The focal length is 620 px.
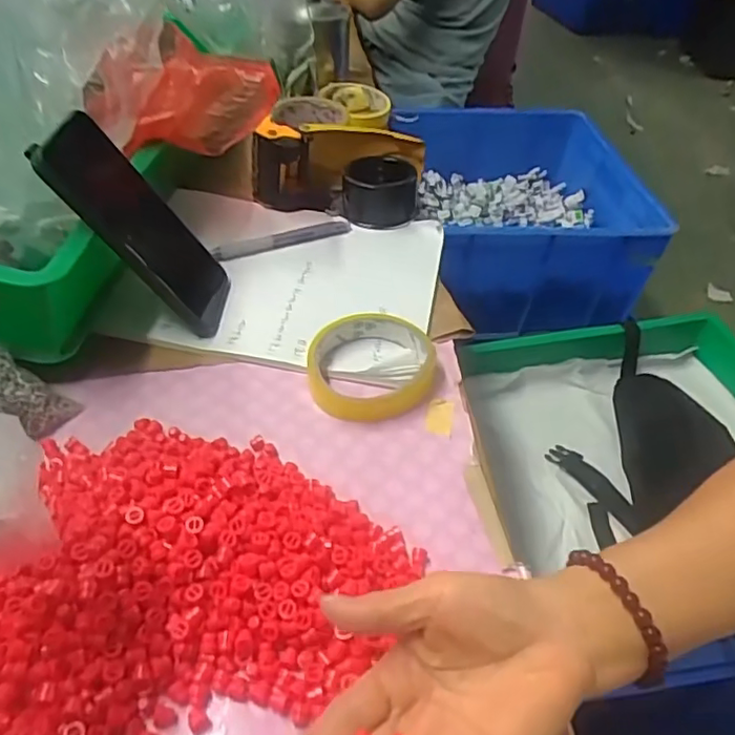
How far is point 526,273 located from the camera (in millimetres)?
990

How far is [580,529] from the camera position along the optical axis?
2.411ft

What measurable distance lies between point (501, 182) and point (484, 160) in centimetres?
5.9

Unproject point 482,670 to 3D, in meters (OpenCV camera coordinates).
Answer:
(0.050, 0.132, 0.270)

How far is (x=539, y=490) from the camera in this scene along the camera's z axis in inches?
30.90

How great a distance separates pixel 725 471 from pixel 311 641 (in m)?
0.234

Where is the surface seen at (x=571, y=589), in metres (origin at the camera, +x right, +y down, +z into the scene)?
(0.093, 0.101, 0.282)

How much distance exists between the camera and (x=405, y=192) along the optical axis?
2.004 feet

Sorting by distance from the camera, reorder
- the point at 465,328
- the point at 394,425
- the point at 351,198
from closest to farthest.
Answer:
the point at 394,425 < the point at 465,328 < the point at 351,198

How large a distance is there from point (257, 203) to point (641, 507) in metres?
0.568

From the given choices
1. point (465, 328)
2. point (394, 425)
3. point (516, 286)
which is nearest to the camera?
point (394, 425)

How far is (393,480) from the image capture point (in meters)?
0.402

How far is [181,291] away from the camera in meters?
0.484

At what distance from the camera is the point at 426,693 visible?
272 millimetres

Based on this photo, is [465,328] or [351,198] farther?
[351,198]

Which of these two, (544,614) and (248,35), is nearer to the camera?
(544,614)

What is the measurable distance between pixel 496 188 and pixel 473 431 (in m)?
0.991

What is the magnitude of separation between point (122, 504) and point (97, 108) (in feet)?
1.329

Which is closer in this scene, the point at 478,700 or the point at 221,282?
the point at 478,700

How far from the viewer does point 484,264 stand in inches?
38.00

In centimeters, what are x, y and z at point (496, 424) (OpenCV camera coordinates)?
(17.8, 7.9, 85.8)

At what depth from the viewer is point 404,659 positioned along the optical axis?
0.274 meters

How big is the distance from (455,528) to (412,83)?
1.307 metres
